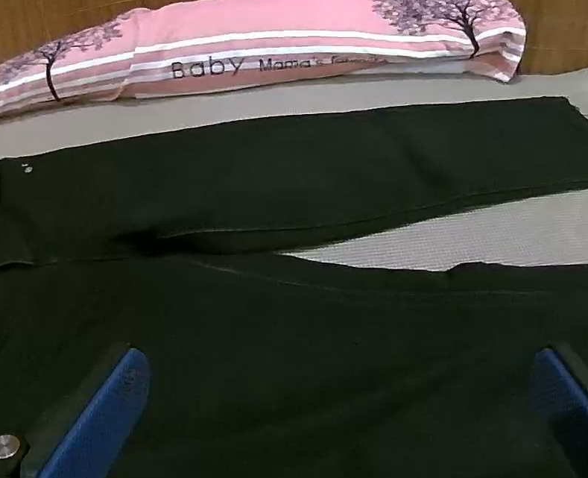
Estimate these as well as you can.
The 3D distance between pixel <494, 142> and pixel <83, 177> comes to 0.413 m.
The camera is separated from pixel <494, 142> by 0.444 m.
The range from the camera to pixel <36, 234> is 0.345 m.
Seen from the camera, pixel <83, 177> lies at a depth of 0.400 m.
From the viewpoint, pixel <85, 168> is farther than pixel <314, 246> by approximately 0.055 m.
